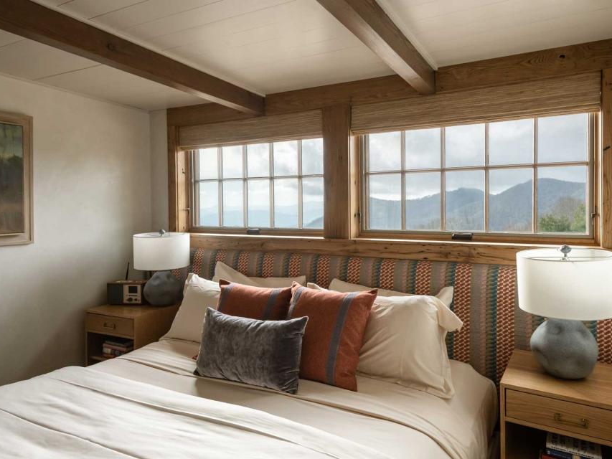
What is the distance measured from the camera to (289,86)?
3030 mm

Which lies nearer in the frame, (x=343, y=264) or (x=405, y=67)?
(x=405, y=67)

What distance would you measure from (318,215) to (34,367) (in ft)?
7.32

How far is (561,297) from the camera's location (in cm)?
176

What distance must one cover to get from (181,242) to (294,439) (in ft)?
6.80

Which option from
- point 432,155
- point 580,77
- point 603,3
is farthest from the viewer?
point 432,155

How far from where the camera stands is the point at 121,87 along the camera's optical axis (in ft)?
10.1

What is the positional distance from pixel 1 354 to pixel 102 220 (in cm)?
113

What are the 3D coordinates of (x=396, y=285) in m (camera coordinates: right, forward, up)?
(0.55, 2.63, -0.34)

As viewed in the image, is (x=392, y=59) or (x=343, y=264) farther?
(x=343, y=264)

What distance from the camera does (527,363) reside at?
2.07m

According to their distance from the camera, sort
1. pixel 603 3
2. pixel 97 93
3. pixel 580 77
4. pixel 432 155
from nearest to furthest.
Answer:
pixel 603 3 → pixel 580 77 → pixel 432 155 → pixel 97 93

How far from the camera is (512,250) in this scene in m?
2.39

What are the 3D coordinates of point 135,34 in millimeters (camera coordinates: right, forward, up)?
(-848, 2181, 969)

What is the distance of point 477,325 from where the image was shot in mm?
2398

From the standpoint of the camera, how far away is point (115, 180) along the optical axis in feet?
11.6

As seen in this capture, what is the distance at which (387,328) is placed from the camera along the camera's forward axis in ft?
7.01

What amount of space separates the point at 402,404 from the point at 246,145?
2352 millimetres

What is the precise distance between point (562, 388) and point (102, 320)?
287cm

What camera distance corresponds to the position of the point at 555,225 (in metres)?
2.42

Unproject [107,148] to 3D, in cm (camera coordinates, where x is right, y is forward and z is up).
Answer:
(-156, 346, 64)

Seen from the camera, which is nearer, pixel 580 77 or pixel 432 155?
pixel 580 77

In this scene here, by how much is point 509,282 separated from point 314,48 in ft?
5.40
